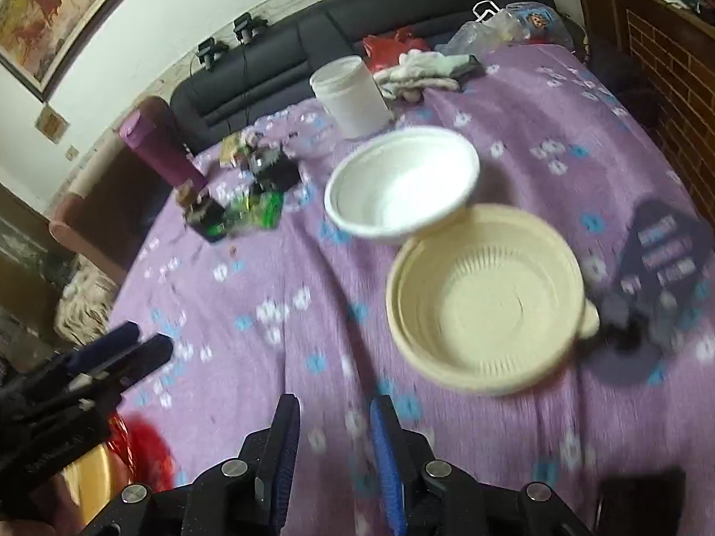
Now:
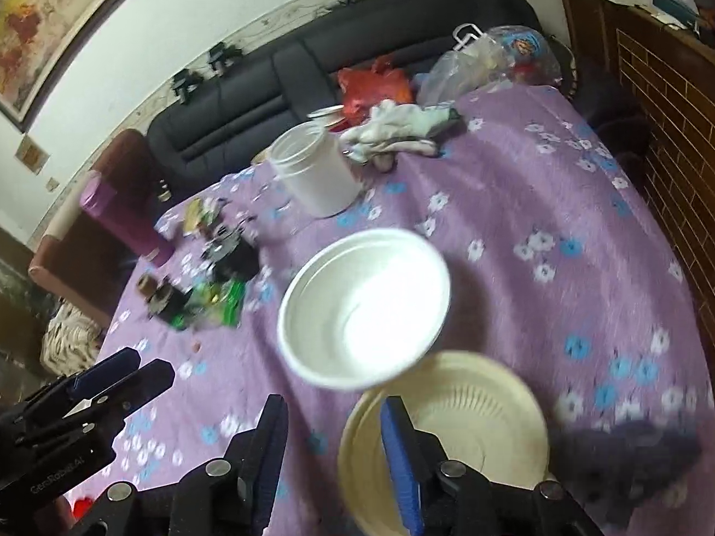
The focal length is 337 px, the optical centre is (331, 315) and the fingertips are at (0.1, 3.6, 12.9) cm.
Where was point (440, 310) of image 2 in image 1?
[472, 172]
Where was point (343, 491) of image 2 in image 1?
[388, 341]
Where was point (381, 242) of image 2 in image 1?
[417, 138]
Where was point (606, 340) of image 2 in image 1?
[618, 219]
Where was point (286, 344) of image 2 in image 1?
[332, 211]
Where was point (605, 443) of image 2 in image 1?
[630, 302]
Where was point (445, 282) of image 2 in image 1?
[475, 158]
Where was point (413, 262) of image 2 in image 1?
[446, 147]
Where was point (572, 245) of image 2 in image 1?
[580, 150]
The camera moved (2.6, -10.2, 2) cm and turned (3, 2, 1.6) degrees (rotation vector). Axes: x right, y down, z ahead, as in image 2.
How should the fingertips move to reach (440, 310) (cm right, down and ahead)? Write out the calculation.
Same point in image 1: (472, 172)
Lens distortion: too large to triangulate
Depth ≈ 22.9 cm
Right of the camera ≈ 7.7 cm
Down from the camera ≈ -0.4 cm
Offset = (right, down, depth) - fingertips = (7.7, -0.4, 22.9) - (0.1, 3.6, 12.9) = (7.6, -4.0, 10.0) cm
Between the fingers? no
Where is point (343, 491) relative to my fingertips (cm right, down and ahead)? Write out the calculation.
Same point in image 1: (388, 341)
Lens distortion: too large to triangulate
Depth ≈ 21.3 cm
Right of the camera ≈ 0.9 cm
Down from the camera ≈ 12.4 cm
Offset = (right, down, depth) - fingertips = (0.9, 12.4, 21.3) - (0.1, 3.6, 12.9) = (0.8, 8.8, 8.4) cm
Between the fingers? no
